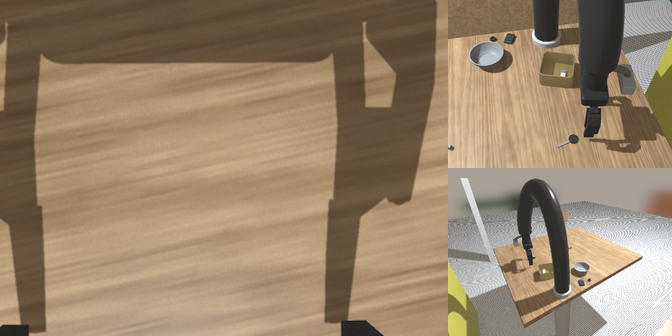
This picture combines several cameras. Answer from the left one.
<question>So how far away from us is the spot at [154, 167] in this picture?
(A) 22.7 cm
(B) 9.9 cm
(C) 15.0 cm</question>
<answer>(C)</answer>
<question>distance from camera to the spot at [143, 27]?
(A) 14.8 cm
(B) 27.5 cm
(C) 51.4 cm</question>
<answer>(A)</answer>
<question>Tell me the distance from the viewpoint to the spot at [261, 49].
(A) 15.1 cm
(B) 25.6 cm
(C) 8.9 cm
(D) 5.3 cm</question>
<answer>(A)</answer>
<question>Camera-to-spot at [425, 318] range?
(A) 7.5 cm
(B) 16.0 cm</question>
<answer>(B)</answer>
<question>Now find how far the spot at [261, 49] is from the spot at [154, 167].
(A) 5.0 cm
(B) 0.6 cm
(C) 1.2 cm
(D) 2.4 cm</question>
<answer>(A)</answer>
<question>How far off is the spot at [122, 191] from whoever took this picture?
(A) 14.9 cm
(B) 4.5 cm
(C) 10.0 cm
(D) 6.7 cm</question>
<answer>(A)</answer>
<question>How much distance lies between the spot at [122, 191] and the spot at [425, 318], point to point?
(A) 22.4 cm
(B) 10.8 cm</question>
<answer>(B)</answer>
